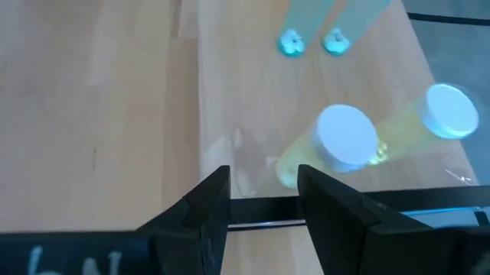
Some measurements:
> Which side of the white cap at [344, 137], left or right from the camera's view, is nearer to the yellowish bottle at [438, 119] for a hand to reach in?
right
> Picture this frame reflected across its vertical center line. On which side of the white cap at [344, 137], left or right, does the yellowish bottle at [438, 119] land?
left
